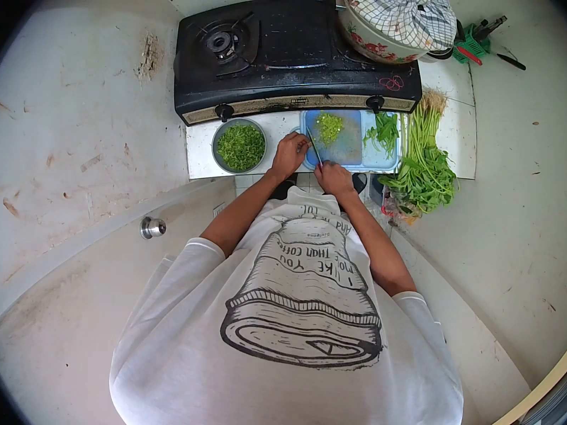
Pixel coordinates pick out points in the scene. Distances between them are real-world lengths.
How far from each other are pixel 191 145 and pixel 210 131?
8.2cm

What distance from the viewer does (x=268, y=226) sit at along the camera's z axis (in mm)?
401

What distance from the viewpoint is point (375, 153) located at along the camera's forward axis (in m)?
0.628

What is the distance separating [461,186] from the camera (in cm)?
69.2

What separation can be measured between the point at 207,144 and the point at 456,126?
898 mm

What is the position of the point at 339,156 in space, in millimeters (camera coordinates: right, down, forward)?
(163, -167, 619)

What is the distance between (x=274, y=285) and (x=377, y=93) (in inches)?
21.30

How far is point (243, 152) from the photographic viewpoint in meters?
0.615

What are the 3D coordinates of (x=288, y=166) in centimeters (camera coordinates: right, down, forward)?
(1.2, -11.7, 54.9)

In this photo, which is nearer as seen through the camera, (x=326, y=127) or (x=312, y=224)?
(x=312, y=224)

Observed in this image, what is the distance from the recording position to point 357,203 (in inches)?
19.54

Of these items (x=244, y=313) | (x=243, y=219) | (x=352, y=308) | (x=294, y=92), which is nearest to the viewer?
(x=244, y=313)

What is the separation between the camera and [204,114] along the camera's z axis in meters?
0.552

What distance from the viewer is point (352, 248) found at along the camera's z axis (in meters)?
0.408

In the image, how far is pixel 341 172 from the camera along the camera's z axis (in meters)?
0.561

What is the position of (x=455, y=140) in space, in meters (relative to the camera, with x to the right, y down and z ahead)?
(0.633, -0.281, 0.591)

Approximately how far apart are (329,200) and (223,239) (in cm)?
25.5

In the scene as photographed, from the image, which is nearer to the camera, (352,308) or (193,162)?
(352,308)

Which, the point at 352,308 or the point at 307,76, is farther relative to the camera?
the point at 307,76

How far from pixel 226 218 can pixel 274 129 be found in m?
0.355

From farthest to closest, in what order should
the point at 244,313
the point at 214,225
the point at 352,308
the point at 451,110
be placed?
1. the point at 451,110
2. the point at 214,225
3. the point at 352,308
4. the point at 244,313

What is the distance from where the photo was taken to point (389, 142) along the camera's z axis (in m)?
0.601

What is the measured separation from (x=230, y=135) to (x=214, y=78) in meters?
0.182
